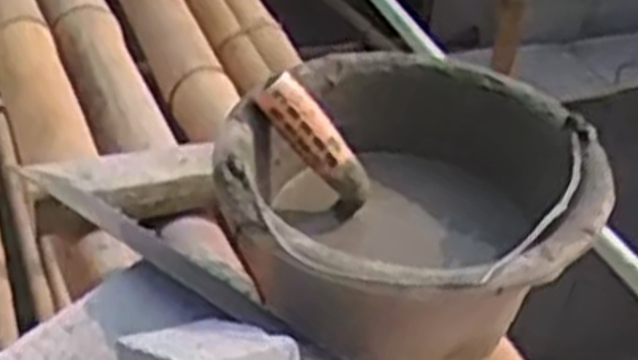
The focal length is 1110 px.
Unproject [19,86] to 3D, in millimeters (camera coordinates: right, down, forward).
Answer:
(-290, -90, 1068)

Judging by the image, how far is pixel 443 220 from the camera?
2.608 ft

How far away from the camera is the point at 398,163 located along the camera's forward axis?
0.78 metres

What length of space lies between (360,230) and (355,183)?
0.05m

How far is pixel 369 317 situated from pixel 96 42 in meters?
0.54

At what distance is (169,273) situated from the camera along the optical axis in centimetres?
71.1

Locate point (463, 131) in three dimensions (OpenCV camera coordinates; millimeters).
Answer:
(104, -35, 806)

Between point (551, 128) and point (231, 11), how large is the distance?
1.710ft

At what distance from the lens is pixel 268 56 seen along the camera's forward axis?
116.1 cm

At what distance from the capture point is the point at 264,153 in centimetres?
77.7

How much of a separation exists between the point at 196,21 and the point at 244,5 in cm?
5.6

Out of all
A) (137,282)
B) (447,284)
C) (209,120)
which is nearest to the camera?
(447,284)

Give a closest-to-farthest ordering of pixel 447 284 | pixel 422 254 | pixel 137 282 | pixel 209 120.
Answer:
1. pixel 447 284
2. pixel 137 282
3. pixel 422 254
4. pixel 209 120

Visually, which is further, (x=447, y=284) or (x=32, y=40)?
(x=32, y=40)

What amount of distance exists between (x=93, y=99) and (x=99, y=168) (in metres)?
0.17

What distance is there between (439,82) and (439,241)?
123 millimetres

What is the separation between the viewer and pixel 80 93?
1056 mm

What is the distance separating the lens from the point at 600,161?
717 millimetres

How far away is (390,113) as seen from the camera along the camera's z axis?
2.703ft

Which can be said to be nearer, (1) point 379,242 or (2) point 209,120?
(1) point 379,242

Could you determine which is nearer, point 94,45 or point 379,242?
point 379,242

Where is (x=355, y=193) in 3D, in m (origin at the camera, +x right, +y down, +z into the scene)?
(0.025, 0.009, 0.770)

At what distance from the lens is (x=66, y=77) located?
1049 mm
